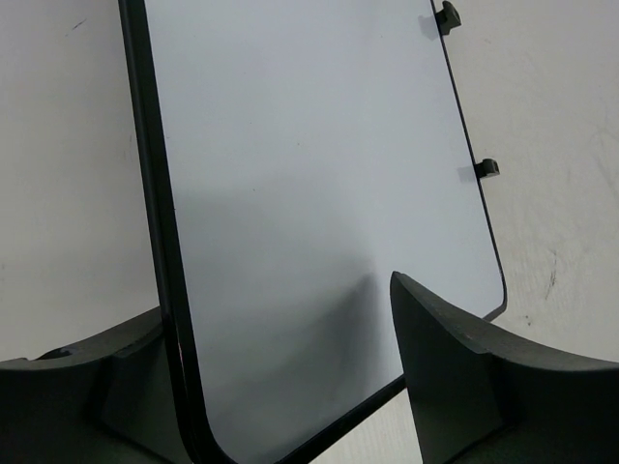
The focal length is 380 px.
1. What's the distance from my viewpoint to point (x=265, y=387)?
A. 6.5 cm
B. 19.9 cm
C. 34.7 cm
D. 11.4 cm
D
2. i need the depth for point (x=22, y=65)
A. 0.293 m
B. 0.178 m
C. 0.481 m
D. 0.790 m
A
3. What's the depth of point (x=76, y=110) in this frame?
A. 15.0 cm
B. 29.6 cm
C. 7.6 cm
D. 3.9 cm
B
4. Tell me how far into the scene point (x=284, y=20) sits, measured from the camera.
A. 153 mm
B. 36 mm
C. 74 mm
A
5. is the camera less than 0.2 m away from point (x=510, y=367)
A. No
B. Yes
B
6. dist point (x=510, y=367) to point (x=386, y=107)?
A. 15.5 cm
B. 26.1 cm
A
